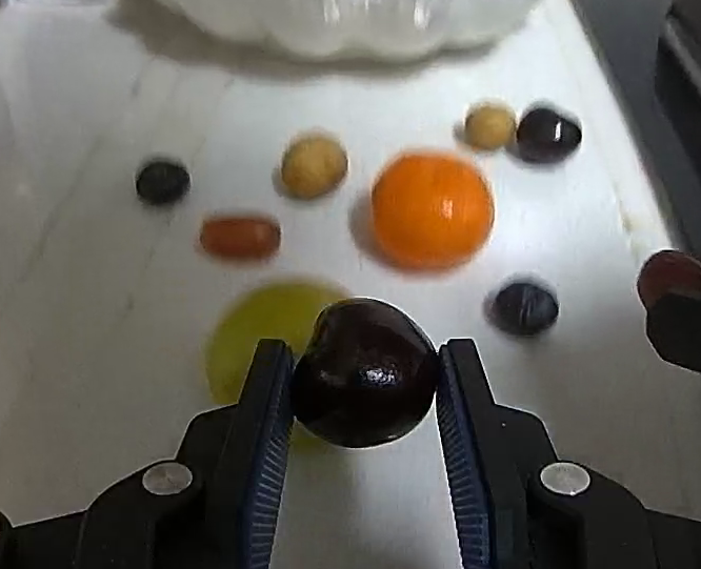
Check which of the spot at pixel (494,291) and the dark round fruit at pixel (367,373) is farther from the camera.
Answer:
In terms of distance to the camera, between the spot at pixel (494,291) and the dark round fruit at pixel (367,373) the larger belongs to the spot at pixel (494,291).
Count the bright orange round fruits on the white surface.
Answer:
Just one.
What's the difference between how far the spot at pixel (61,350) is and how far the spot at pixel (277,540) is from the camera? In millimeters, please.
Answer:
Measured from the camera, the spot at pixel (61,350) sits behind the spot at pixel (277,540) by 37 mm.
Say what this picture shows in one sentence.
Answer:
A robotic gripper grasps a dark, glossy round fruit over a white surface dotted with other small fruit-like items.
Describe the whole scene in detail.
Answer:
A black two-jawed gripper holds a shiny, dark round fruit above a pale, smooth surface. Scattered on the surface are a bright orange fruit, a yellow-green round item, two small tan round items, a small reddish oblong one and several small dark ones. Part of a white dish with a scalloped edge is visible at the top.
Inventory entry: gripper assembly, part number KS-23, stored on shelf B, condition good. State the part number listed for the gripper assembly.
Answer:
KS-23
